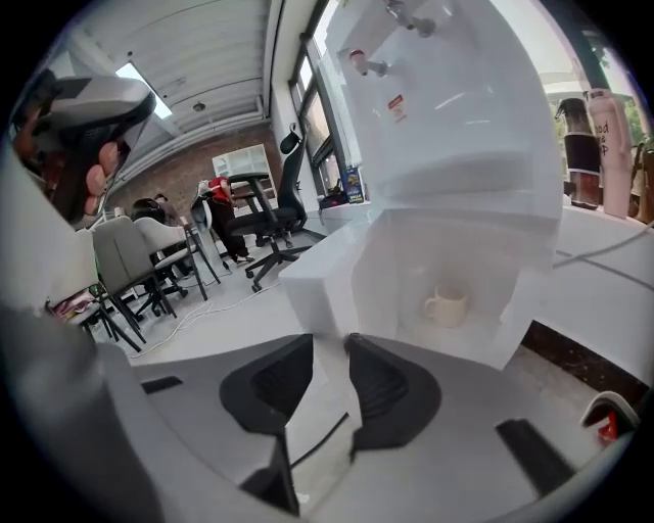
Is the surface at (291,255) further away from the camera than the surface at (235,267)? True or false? false
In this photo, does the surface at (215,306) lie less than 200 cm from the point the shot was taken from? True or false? true
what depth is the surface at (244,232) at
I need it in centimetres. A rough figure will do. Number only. 93
